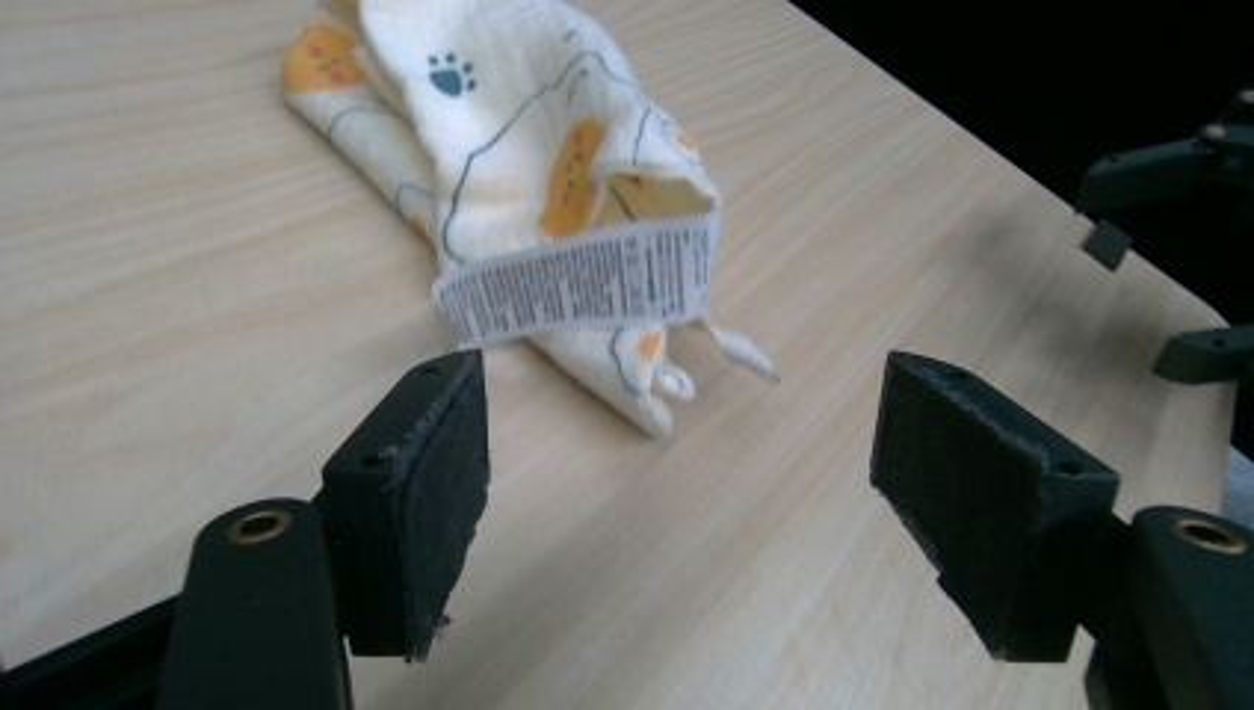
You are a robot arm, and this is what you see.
- how long is the thing, the white care label located at (x=619, y=276)
I need it in inches. No need to be exact. Return JSON.
- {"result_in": 3}
- From where this photo was taken, how far away is the white care label located at (x=619, y=276)? I need it in inches. No need to be exact. Return JSON.
- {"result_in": 7}
- Find the real distance, not the image one, between the cloth located at (x=477, y=99) and the white care label located at (x=619, y=276). I need it in inches. No need to be exact. Return JSON.
- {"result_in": 3}
- How far into the scene is the cloth located at (x=477, y=99), counting from the camera? I need it in inches. No need to be exact. Return JSON.
- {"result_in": 8}
